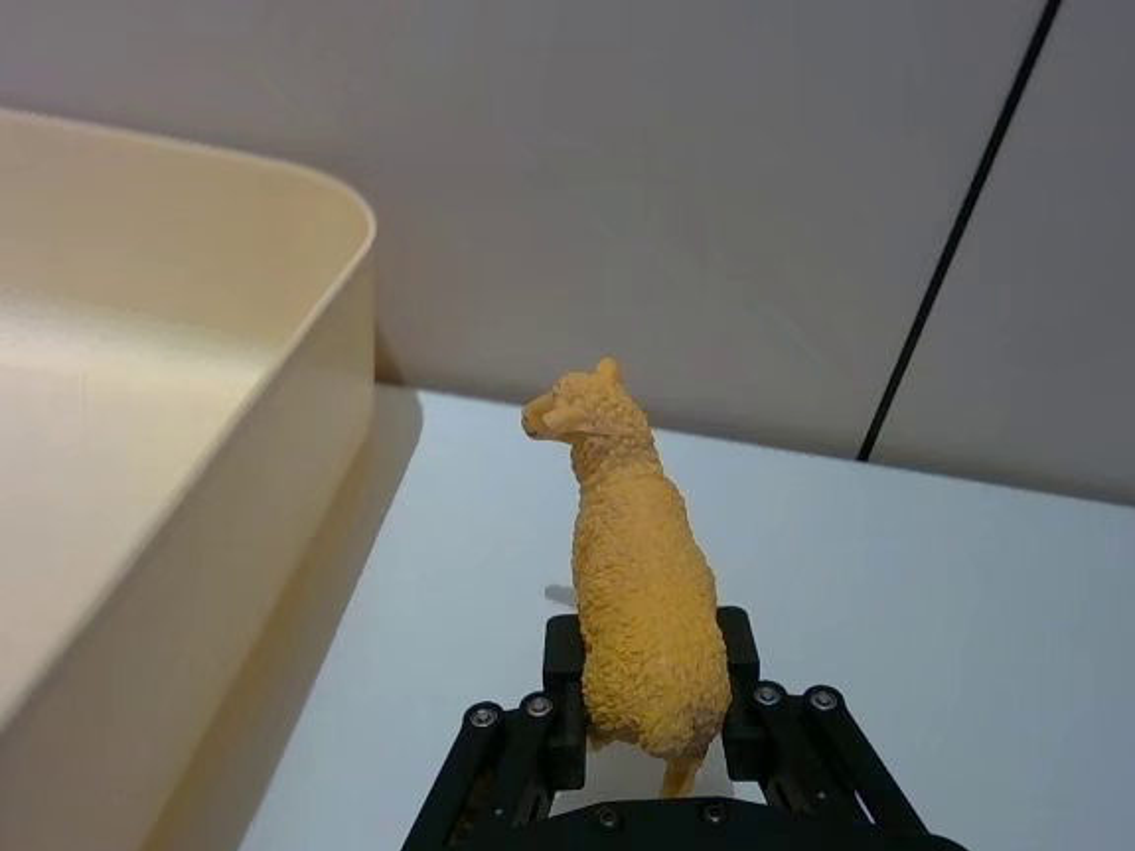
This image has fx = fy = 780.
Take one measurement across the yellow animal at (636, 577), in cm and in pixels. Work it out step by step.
Physical size ≈ 2.9 cm
Opposite edges: (575, 591), (707, 563)
Apparent size = √((707 − 575)² + (591 − 563)²) = 135 px
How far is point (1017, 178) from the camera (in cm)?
26.1
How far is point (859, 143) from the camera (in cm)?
25.9
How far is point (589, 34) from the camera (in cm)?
24.4
